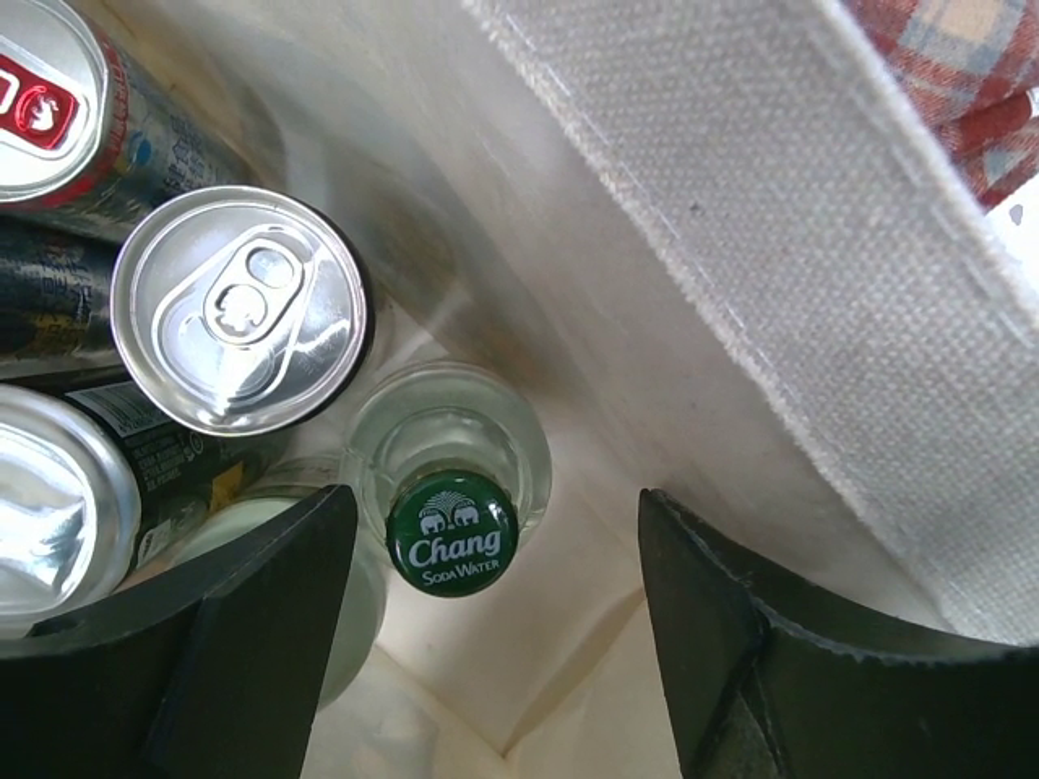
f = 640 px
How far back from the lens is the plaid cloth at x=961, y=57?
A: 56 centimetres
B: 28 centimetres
B
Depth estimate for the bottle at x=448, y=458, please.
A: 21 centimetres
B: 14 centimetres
B
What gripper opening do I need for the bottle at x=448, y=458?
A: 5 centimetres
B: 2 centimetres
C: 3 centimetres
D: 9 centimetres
A
